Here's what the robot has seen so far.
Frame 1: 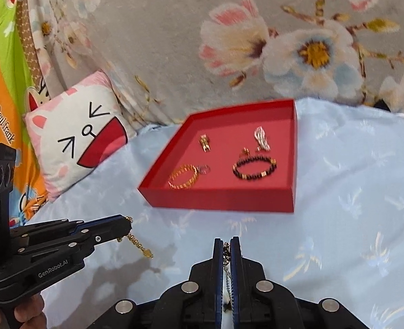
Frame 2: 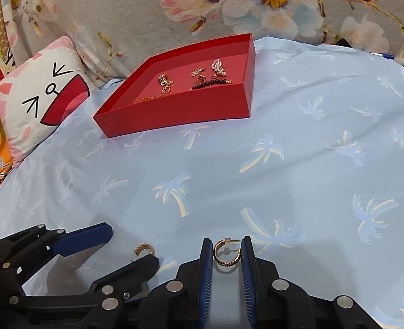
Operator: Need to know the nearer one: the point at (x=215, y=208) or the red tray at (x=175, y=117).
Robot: I'd say the point at (x=215, y=208).
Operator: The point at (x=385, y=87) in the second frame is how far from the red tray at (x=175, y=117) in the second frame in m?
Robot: That's roughly 0.343m.
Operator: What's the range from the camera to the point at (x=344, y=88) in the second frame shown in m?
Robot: Depth: 0.251m.
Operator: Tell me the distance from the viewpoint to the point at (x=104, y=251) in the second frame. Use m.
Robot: I'd say 0.165m.
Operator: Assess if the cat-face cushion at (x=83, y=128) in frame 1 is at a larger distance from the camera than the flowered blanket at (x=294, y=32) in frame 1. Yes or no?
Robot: Yes.
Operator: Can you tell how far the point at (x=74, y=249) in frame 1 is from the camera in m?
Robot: Around 0.116m.
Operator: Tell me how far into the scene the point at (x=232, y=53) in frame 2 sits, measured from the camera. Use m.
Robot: About 0.413m.
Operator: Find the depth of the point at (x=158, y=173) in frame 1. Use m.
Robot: Roughly 0.387m from the viewpoint.
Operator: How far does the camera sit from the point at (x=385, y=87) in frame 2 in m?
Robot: About 0.235m.
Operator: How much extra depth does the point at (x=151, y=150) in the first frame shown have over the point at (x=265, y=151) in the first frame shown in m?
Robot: It's 0.179m deeper.
